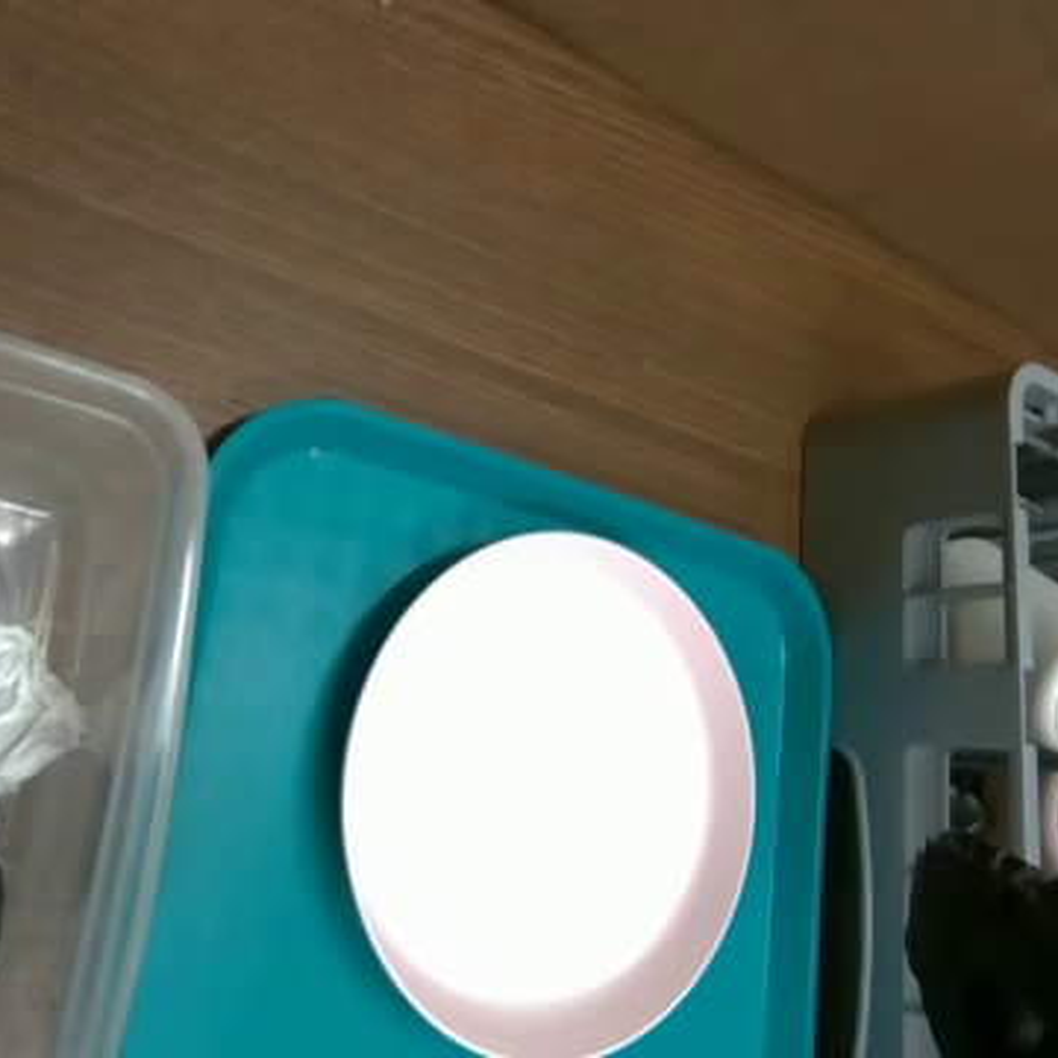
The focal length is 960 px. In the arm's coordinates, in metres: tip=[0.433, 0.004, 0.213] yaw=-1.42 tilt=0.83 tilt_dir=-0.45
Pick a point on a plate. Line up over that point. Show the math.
Plate: at (551, 762)
Where the gripper would land: (145, 793)
Offset right in the image ~ 0.178 m
Offset up in the image ~ 0.001 m
Image right, in the arm's axes = (cos(yaw), sin(yaw)) = (cos(-1.42), sin(-1.42)) = (0.150, -0.989)
Image up, in the arm's axes = (-sin(yaw), cos(yaw)) = (0.989, 0.150)
Move = offset right * image right + offset up * image up = 0.178 * (0.150, -0.989) + 0.001 * (0.989, 0.150) = (0.028, -0.176) m
Goal = tip + move = (0.433, 0.004) + (0.028, -0.176) = (0.461, -0.172) m
Length of the move = sqrt(0.028**2 + (-0.176)**2) = 0.178 m
Already lined up (within 0.02 m)? 0.178 >= 0.02, so no
